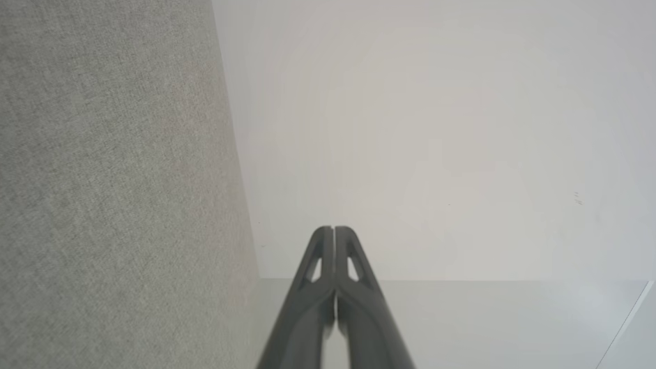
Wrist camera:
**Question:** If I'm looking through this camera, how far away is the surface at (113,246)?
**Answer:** 0.201 meters.

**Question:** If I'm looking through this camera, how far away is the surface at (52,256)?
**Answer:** 0.162 meters.

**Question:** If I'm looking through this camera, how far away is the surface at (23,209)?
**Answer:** 0.147 meters.

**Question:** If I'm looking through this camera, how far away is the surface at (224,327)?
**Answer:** 0.370 meters.

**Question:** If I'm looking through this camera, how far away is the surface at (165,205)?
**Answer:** 0.254 meters.

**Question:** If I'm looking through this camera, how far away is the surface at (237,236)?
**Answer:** 0.416 meters.

